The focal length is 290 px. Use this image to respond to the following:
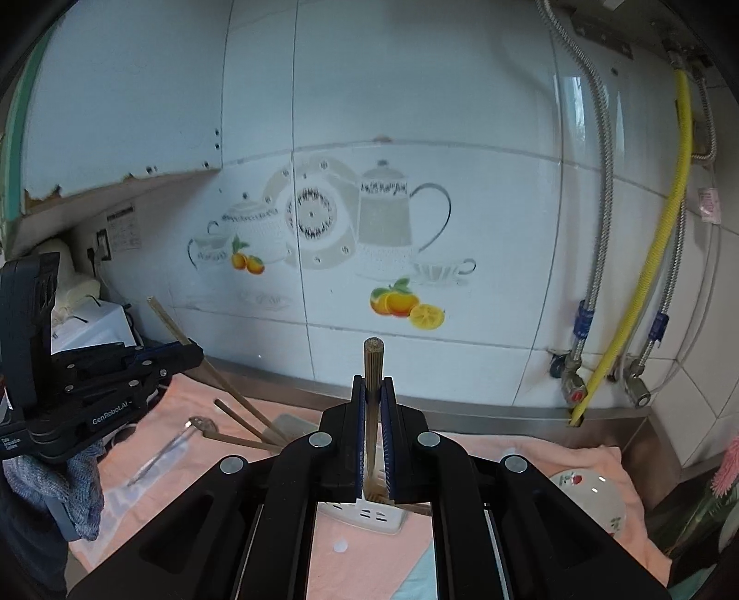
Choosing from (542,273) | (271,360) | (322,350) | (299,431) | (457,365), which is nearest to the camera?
(542,273)

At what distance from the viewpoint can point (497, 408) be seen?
39.1cm

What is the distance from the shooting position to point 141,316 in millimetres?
553

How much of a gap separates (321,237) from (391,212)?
97 millimetres

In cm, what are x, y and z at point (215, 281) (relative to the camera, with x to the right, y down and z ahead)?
(-26.1, -5.5, 43.3)

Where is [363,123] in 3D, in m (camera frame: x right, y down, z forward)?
(-0.006, -0.221, 0.276)

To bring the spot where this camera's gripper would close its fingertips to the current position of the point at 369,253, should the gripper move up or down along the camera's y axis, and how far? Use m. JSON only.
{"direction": "up", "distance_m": 0.111}

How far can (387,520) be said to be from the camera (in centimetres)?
29.4

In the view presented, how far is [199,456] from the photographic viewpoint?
1.345 ft

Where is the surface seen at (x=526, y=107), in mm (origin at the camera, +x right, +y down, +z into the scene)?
(177, -231, 219)

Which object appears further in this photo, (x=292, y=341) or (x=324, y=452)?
(x=292, y=341)

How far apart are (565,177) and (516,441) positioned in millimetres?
385

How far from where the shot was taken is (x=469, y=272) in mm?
325

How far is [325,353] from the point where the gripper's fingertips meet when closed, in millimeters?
315

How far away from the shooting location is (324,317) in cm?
40.6

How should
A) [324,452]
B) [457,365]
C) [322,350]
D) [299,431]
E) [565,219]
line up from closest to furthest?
[324,452], [565,219], [299,431], [457,365], [322,350]

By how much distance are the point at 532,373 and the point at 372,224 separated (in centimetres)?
30.6

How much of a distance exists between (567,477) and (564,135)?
0.499 metres

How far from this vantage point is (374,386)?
0.109 metres

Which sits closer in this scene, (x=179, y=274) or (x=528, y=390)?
(x=528, y=390)

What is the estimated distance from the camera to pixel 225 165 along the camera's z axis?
33.5cm

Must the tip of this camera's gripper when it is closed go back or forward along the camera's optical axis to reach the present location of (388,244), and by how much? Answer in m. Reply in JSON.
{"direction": "forward", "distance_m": 0.207}

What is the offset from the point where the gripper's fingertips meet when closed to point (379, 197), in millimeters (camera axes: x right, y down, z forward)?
(12, -172, 184)

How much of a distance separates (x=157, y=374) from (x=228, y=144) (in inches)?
13.38

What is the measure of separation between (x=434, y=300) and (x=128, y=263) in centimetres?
67.7

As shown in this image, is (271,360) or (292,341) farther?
(271,360)

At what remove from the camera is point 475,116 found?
0.795 feet
